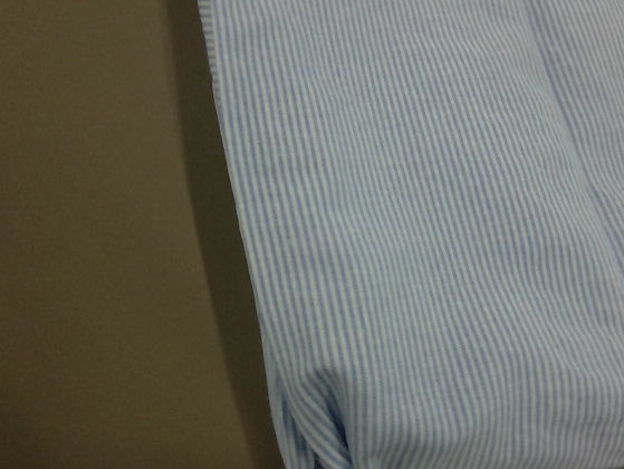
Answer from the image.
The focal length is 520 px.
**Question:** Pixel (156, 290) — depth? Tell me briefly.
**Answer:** The depth is 16.2 centimeters.

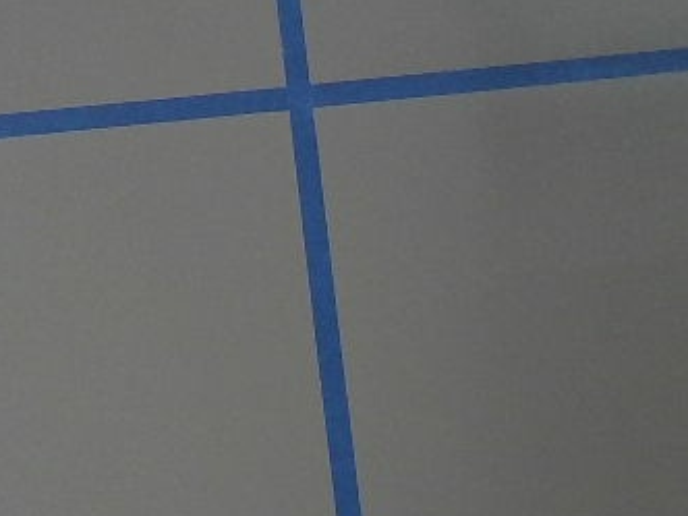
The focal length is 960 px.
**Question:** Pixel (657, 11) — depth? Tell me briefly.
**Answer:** The depth is 42.1 centimeters.

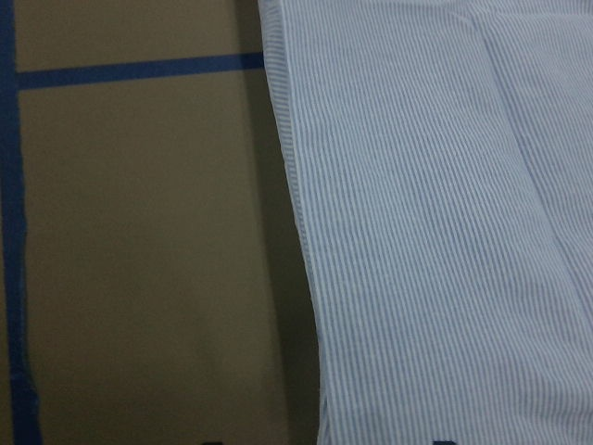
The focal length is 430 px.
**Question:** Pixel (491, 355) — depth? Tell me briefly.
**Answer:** The depth is 17.7 centimeters.

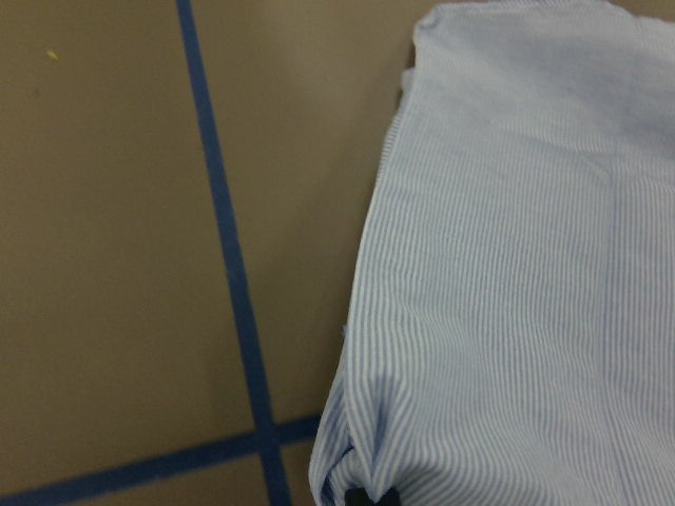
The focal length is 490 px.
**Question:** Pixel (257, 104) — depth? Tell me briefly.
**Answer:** The depth is 29.2 centimeters.

